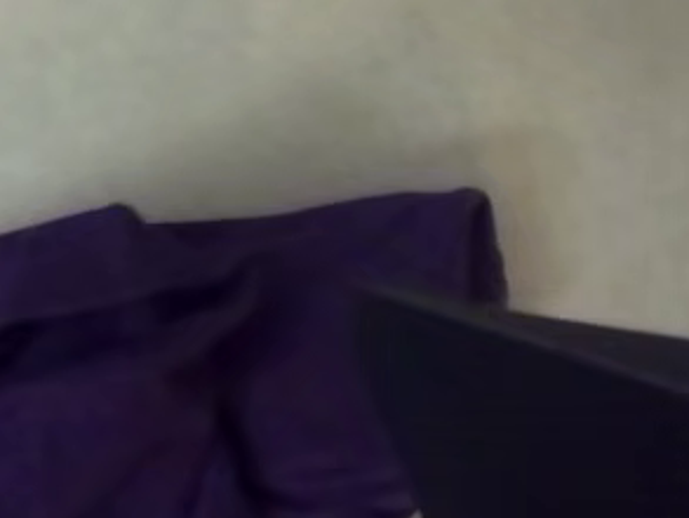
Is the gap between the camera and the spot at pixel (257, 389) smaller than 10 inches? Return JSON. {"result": true}
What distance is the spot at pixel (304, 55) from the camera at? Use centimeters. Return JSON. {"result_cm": 22.3}
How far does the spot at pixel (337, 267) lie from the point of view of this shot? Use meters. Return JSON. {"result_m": 0.199}
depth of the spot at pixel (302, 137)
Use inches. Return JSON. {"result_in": 8.8}
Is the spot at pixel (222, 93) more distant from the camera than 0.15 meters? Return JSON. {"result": true}
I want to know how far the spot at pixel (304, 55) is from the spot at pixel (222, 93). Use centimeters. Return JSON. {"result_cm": 2.6}
